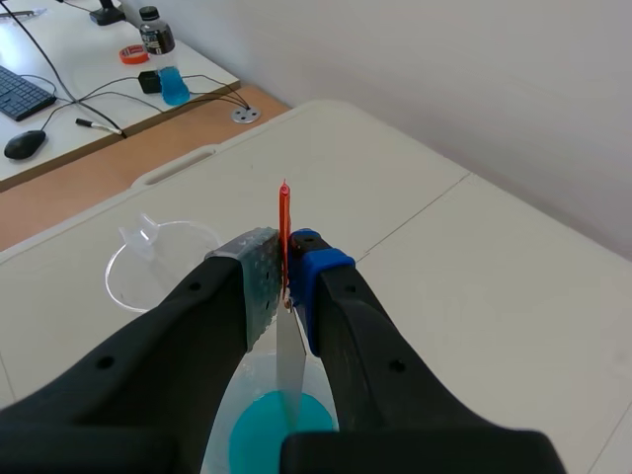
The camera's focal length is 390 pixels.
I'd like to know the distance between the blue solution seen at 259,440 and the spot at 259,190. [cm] Approximately 29.2 cm.
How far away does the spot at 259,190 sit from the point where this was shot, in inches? Roughly 19.1 in.
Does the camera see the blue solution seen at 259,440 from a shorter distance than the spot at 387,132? yes
